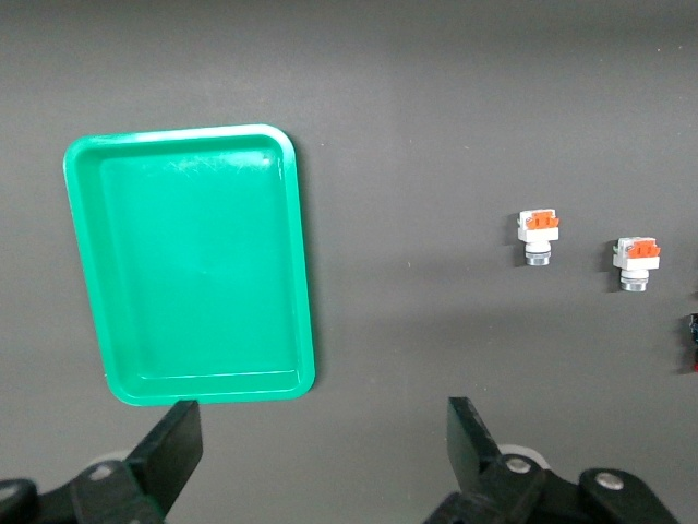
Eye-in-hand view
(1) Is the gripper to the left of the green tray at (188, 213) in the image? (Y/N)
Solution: N
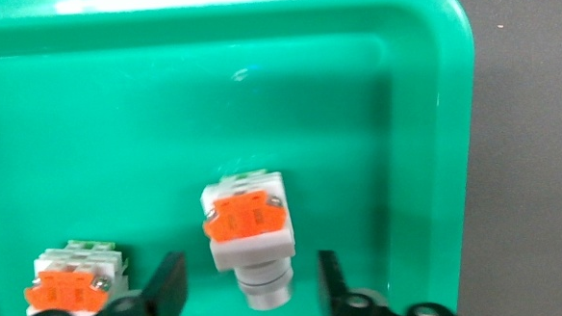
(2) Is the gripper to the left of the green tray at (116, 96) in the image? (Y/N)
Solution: N
